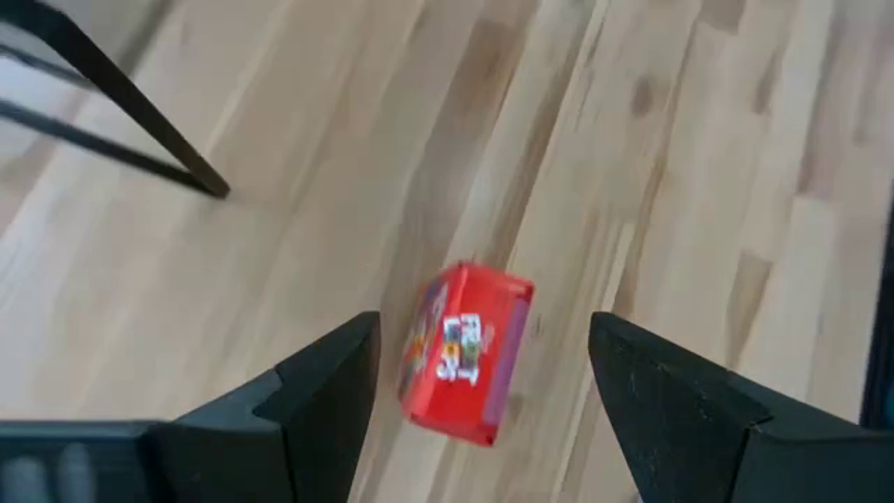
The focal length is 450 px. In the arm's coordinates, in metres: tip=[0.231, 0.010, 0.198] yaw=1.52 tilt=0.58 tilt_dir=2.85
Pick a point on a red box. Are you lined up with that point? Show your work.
Red box: at (465, 351)
Spot straight below the gripper: (443, 342)
Gap right in the image ≈ 0.009 m
Gap up in the image ≈ -0.004 m
Image right, in the arm's axes = (cos(yaw), sin(yaw)) = (cos(1.52), sin(1.52)) = (0.051, 0.999)
Image up, in the arm's axes = (-sin(yaw), cos(yaw)) = (-0.999, 0.051)
Move = gap right · image right + gap up · image up = 0.009 · (0.051, 0.999) + (-0.004) · (-0.999, 0.051) = (0.004, 0.009) m
Target = tip + move = (0.231, 0.010) + (0.004, 0.009) = (0.235, 0.019) m
Length of the move = √(0.004² + 0.009²) = 0.010 m
Lined up (within 0.02 m)? 0.010 < 0.02, so yes
